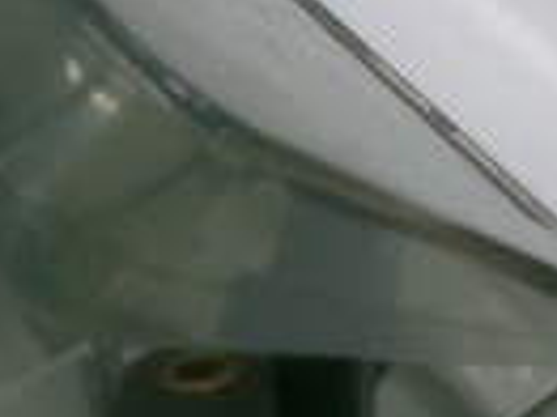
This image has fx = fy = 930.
Q: Depth comparison between the spot at [499, 380] and the spot at [82, 393]: which is farther?
A: the spot at [499, 380]
Q: From this vantage point, how far off is the spot at [155, 414]? Roughly is fine.
A: 7 centimeters
Q: Depth reading at the spot at [389, 414]? Roughly is fine.
A: 18 centimeters
Q: How far is the spot at [512, 159] from me, looking through this camera? Roughly is fine.
A: 23 centimeters
Q: Is the spot at [418, 104] or the spot at [227, 410] the nearer one?
A: the spot at [227, 410]
